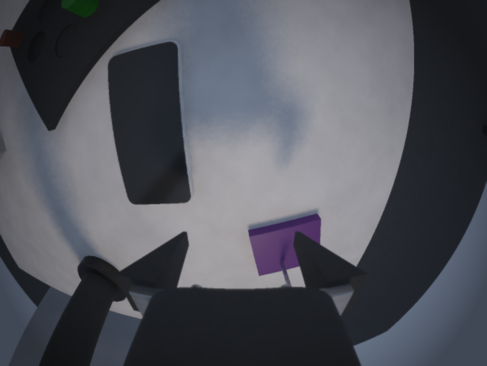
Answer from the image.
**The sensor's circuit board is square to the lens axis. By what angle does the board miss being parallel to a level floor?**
23 deg

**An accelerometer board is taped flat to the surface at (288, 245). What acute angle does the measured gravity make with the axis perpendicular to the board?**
0 deg

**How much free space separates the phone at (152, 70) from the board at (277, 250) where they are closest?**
2.6 inches

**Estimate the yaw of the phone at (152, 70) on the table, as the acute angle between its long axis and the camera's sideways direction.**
88 deg

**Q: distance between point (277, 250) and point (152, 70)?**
8.3 inches

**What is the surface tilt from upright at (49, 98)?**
90 deg

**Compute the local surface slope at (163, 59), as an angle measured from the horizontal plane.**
0 deg

